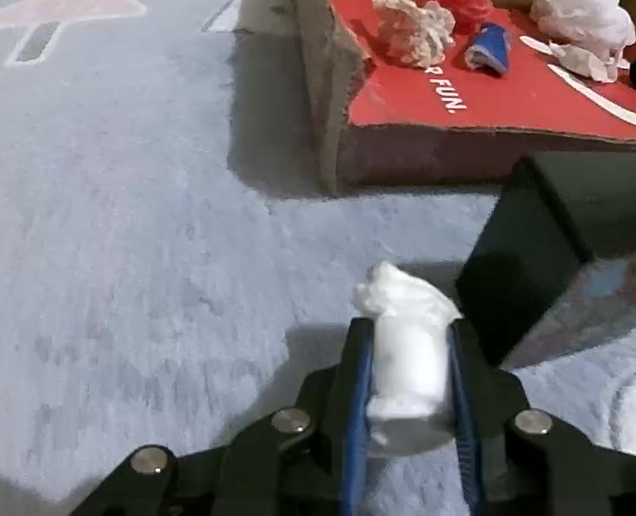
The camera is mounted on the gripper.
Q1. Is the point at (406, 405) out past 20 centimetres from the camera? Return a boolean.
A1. false

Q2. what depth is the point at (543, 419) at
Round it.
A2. The depth is 8 centimetres.

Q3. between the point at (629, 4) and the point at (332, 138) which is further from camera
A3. It would be the point at (629, 4).

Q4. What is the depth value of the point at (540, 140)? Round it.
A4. Looks like 18 centimetres.

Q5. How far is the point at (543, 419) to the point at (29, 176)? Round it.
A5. Around 21 centimetres.

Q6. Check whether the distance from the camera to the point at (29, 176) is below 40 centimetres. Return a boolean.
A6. true

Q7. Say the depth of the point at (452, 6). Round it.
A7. Estimated at 30 centimetres.

